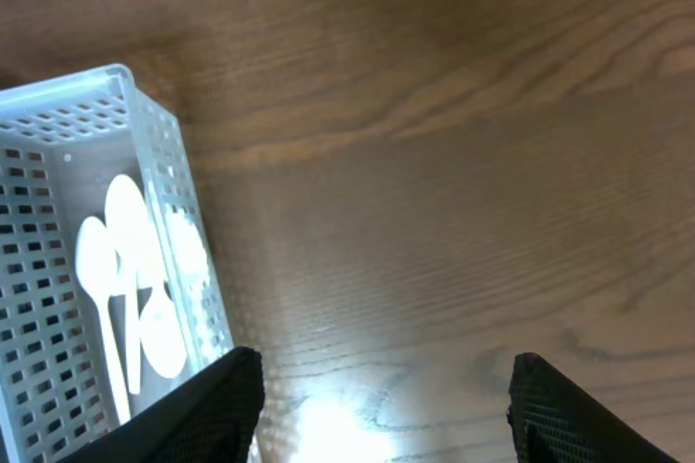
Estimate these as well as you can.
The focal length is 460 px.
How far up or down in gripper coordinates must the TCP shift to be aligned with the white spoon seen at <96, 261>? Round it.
For the arm to point straight at the white spoon seen at <96, 261>, its up/down shift in the gripper's frame is 10 cm down.
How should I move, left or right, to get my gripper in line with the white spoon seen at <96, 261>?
For the white spoon seen at <96, 261>, it's left.
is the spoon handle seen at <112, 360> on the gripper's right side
no
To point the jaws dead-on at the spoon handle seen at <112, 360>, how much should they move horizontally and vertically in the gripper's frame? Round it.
Move the gripper 21 cm left and 17 cm down.
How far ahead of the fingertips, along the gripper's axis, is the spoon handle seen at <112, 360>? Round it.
The spoon handle seen at <112, 360>: 20 cm.
